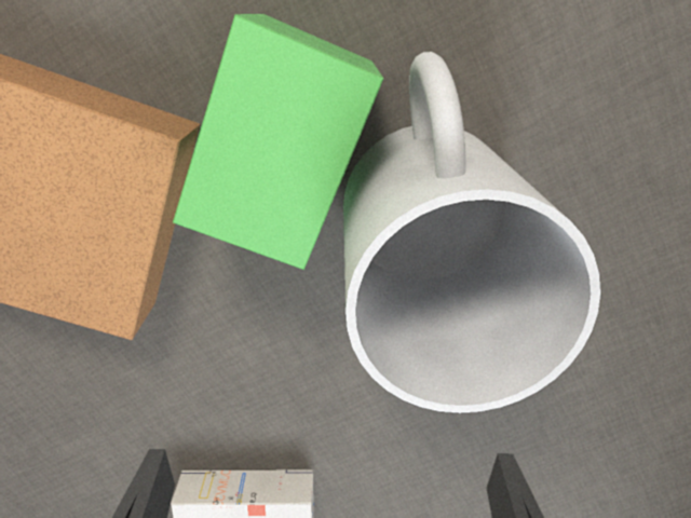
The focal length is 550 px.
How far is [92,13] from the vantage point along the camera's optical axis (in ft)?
0.800

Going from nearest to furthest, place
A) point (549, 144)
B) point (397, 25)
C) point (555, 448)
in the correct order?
point (397, 25), point (549, 144), point (555, 448)

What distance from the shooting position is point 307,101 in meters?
0.189

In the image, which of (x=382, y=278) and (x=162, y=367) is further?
(x=162, y=367)

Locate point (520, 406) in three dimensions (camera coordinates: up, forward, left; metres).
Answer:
(-0.089, 0.334, -0.106)

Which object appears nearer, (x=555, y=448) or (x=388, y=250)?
(x=388, y=250)

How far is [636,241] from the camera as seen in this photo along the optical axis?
0.291m

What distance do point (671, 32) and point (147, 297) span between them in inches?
10.74

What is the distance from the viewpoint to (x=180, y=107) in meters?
0.261

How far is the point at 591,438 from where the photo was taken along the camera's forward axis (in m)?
0.345

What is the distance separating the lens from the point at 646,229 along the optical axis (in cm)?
28.8

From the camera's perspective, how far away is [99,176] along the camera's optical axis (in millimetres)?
234

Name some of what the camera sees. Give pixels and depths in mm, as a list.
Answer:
- block (275, 138): 194 mm
- mug (459, 266): 291 mm
- box (244, 494): 333 mm

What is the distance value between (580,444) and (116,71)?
1.100ft

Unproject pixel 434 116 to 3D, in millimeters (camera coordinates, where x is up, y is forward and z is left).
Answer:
(45, 176, -28)

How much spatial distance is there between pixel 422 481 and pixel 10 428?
0.844 feet

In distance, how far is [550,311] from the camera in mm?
212

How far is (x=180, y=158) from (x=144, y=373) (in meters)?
0.143
